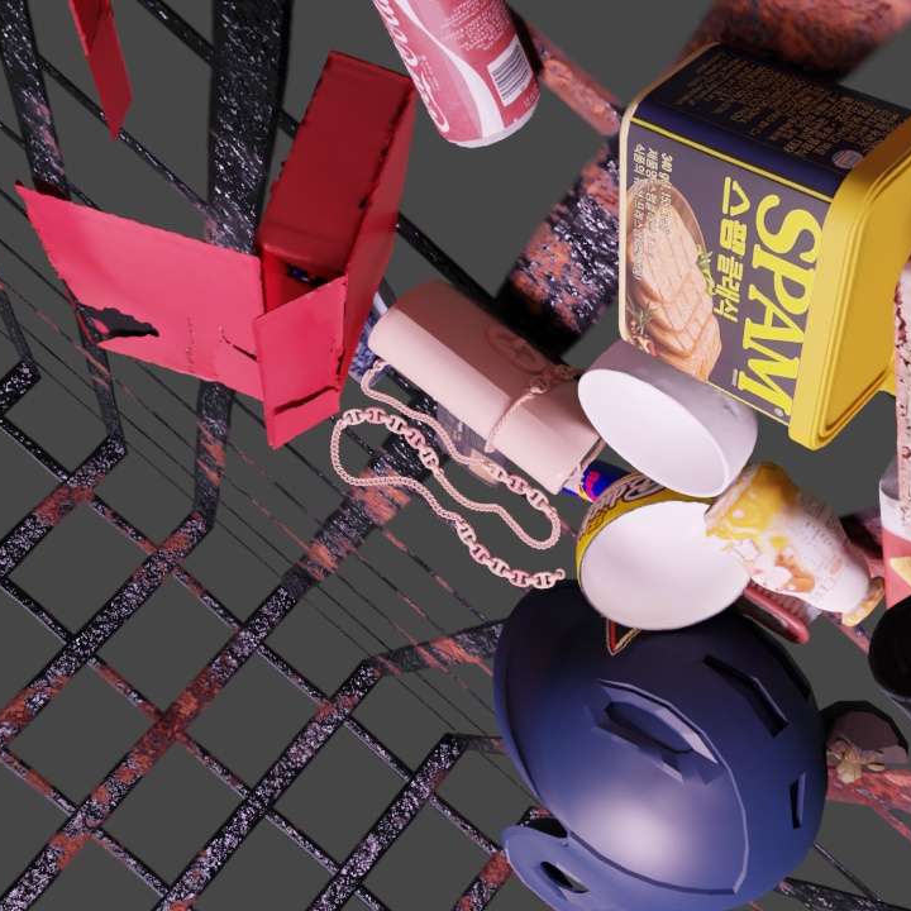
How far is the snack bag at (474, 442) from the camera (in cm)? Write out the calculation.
Edges: (438, 405), (507, 468)
True span ≈ 7.8 cm
Span in the image = √((507 − 438)² + (468 − 405)²) = 93 px
Focal length ≈ 1160 px
Depth = focal length × true span / span in the image = 1160 × 7.8 / 93 = 97.3 cm
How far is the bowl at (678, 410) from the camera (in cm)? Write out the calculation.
Edges: (581, 375), (746, 464)
True span ≈ 10.7 cm
Span in the image = √((746 − 581)² + (464 − 375)²) = 187 px
Depth = focal length × true span / span in the image = 1160 × 10.7 / 187 = 66.4 cm
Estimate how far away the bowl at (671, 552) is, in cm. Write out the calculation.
Edges: (576, 577), (749, 577)
True span ≈ 11.6 cm
Span in the image = 749 − 576 = 173 px
Depth = focal length × true span / span in the image = 1160 × 11.6 / 173 = 77.8 cm
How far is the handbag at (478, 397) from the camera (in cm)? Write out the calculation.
Edges: (368, 346), (587, 480)
True span ≈ 17.1 cm
Span in the image = √((587 − 368)² + (480 − 346)²) = 257 px
Depth = focal length × true span / span in the image = 1160 × 17.1 / 257 = 77.2 cm
